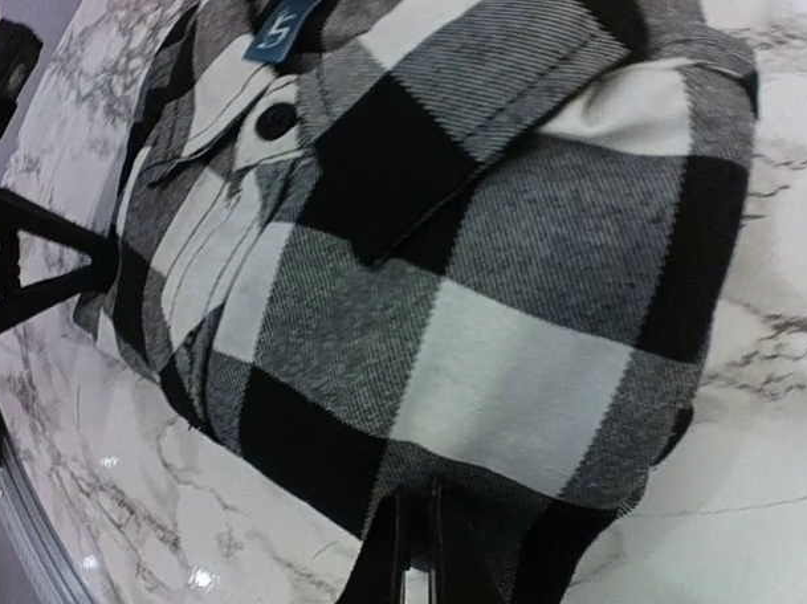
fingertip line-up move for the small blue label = Left 38 mm; up 99 mm.
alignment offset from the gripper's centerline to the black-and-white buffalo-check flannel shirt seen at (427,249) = Right 4 mm; up 55 mm.
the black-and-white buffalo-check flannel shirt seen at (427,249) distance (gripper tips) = 59 mm.
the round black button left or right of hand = Left.
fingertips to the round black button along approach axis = 55 mm.
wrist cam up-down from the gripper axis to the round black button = Up 77 mm.
